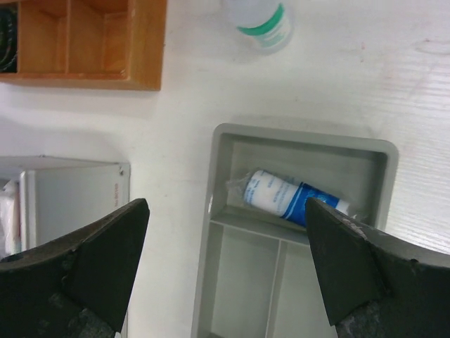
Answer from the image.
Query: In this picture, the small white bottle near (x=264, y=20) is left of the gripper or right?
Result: right
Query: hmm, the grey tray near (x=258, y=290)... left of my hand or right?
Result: right
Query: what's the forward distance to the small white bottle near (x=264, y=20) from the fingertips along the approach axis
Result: 4.8 inches
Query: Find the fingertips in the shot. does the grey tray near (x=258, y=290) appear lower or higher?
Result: lower
